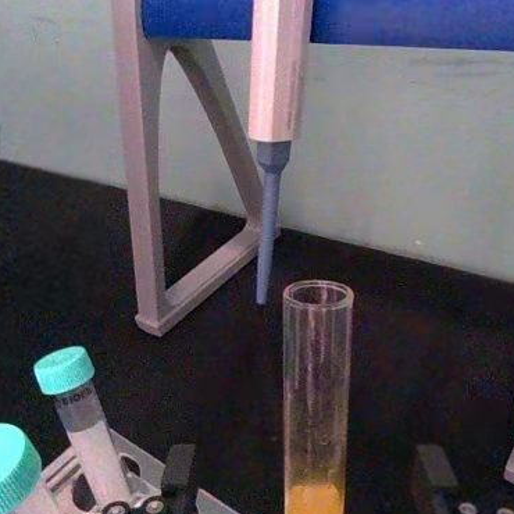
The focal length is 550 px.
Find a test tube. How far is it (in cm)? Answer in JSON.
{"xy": [317, 309], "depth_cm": 13.5}
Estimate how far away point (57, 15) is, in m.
0.553
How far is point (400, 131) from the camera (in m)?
0.411
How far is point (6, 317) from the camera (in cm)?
46.1
